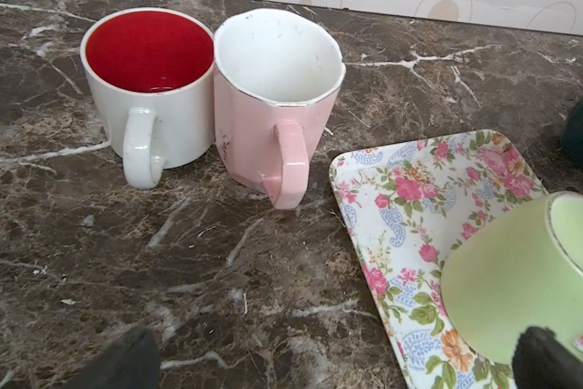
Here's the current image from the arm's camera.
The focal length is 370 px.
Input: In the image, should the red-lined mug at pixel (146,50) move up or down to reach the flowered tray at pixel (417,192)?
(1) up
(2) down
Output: 2
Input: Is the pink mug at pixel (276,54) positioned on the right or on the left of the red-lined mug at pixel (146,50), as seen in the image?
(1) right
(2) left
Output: 1
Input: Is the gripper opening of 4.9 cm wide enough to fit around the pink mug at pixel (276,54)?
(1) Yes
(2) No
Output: 2
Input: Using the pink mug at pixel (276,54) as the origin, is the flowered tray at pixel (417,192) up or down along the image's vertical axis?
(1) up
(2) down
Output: 2
